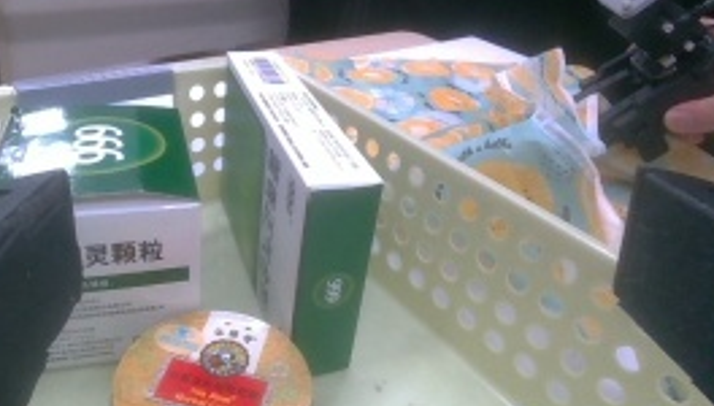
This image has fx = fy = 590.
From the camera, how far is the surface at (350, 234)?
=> 21.5 cm
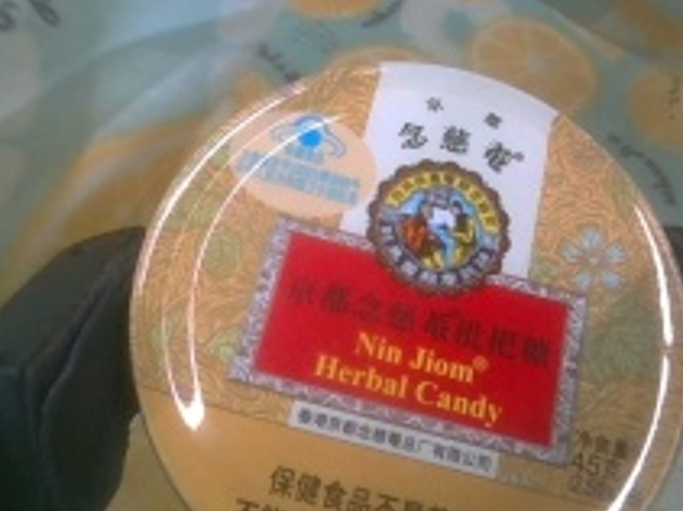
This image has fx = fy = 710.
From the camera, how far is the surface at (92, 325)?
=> 7.1 cm
